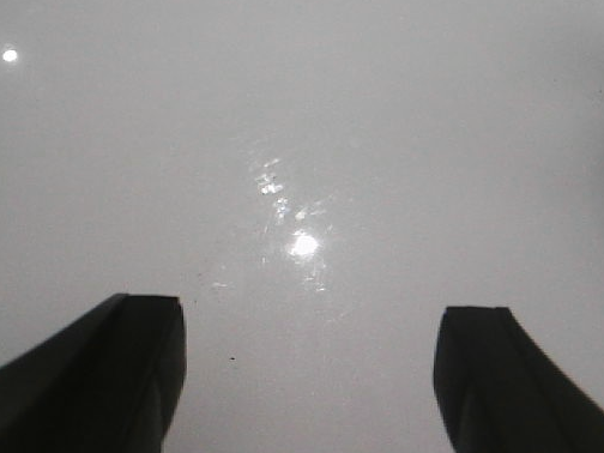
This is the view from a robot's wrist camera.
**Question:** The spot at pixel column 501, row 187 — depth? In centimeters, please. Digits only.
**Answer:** 43.7

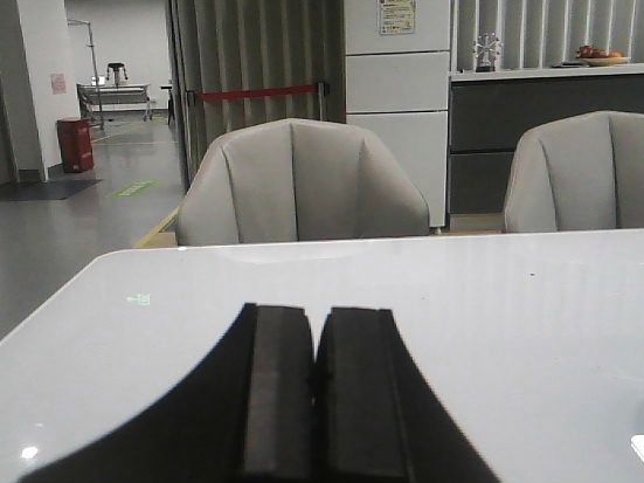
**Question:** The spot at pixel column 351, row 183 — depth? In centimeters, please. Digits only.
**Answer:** 116.0

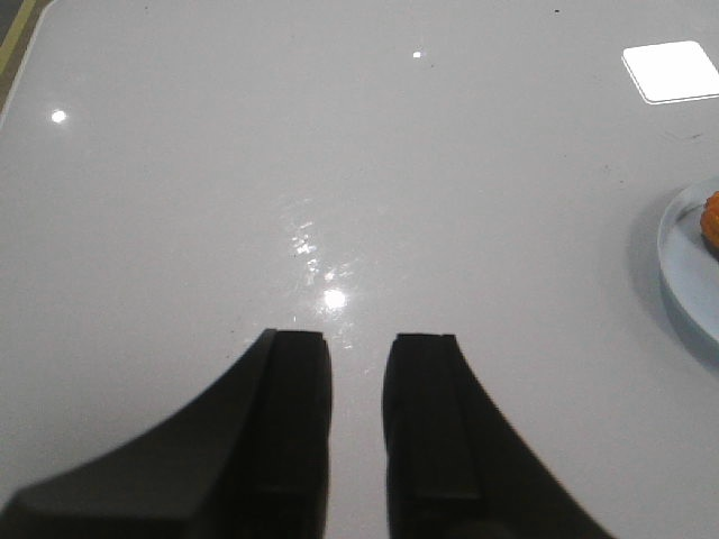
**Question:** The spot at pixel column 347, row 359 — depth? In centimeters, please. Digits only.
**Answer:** 40.5

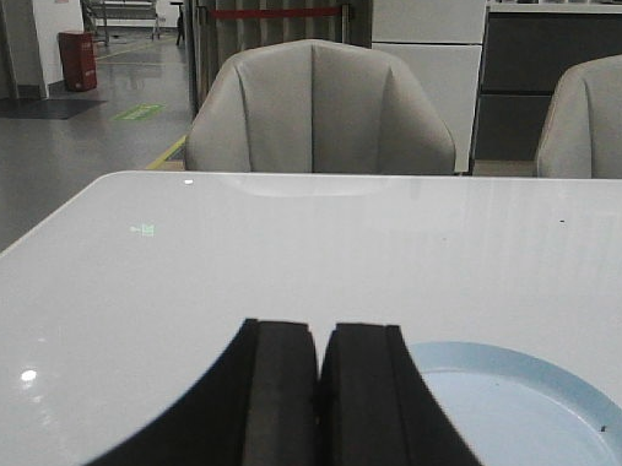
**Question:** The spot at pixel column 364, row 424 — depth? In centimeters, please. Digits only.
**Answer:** 8.3

